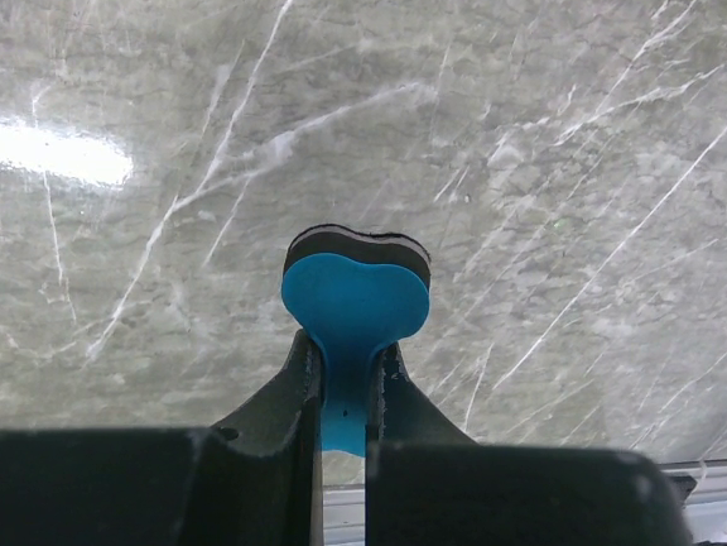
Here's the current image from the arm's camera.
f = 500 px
the surface at (x=182, y=322)-the surface at (x=685, y=245) closer to camera:
the surface at (x=182, y=322)
the blue eraser at (x=355, y=296) depth from viewpoint:
117 mm
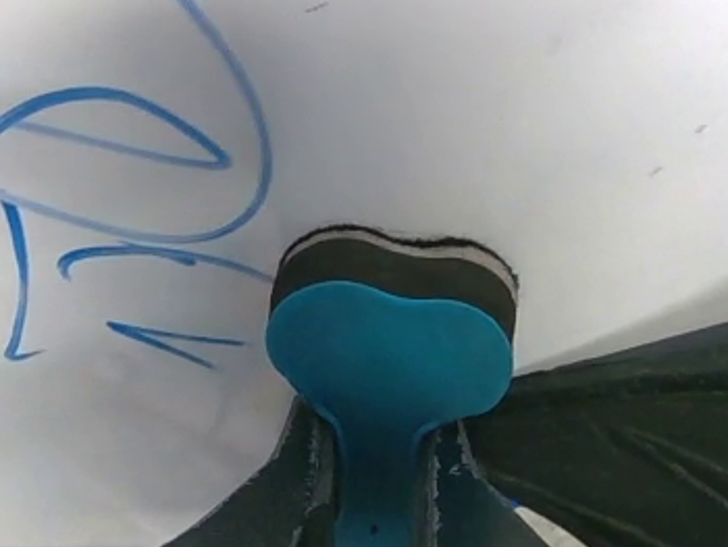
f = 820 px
the surface at (x=344, y=283) depth from viewpoint:
114 mm
